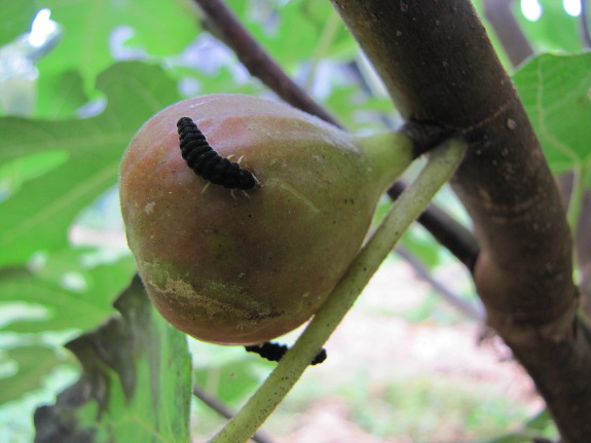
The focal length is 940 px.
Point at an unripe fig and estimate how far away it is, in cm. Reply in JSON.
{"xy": [255, 226], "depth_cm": 16.5}
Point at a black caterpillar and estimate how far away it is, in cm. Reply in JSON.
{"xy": [280, 352], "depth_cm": 18.3}
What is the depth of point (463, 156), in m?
0.184
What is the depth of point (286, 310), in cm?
17.1
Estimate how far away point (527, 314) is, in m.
0.212
